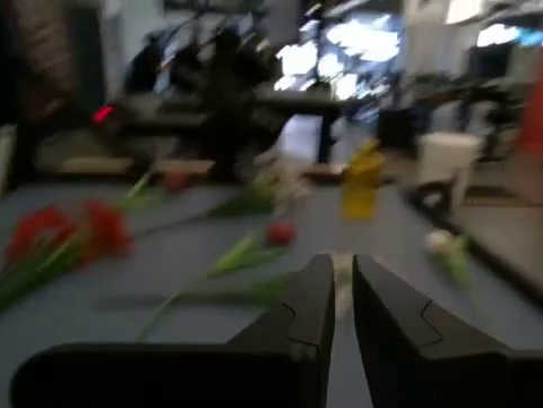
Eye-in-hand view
Question: Which lies at the greater depth: the point at (386, 117) or the point at (214, 258)?
Answer: point at (386, 117)

Question: Is the distance from the camera to the point at (450, 19) smaller than the distance from the camera to the point at (140, 336)? (Y/N)
Answer: N

Question: For this image, determine the depth of the point at (364, 60). [m]
Answer: 4.9

Question: how far away is the point at (483, 60) from the camera in this shot
[m]
Answer: 4.4

Question: If you measured straight from the point at (386, 117) to the point at (367, 251) with a ruler, what would you get in m?
Answer: 4.7

Question: Depth estimate for the point at (367, 251), please. [m]
Answer: 0.5

